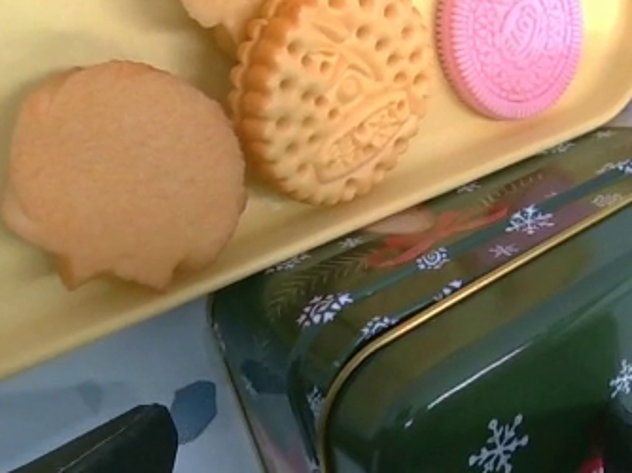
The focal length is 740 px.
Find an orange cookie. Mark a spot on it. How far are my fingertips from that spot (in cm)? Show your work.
Where the fingertips would meet: pixel (383, 419), depth: about 14.8 cm
Orange cookie: pixel (333, 72), depth: about 14.2 cm
Forward = object depth - fingertip depth = 14.2 - 14.8 = -0.6 cm
Right of the fingertips: about -0.9 cm
Down from the fingertips: about -6.8 cm
Total distance = sqrt(forward^2 + right^2 + down^2) = sqrt((-0.6)^2 + (-0.9)^2 + (-6.8)^2) = 6.9 cm
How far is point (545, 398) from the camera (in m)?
0.130
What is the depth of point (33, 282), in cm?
13.7
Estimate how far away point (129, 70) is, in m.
0.123
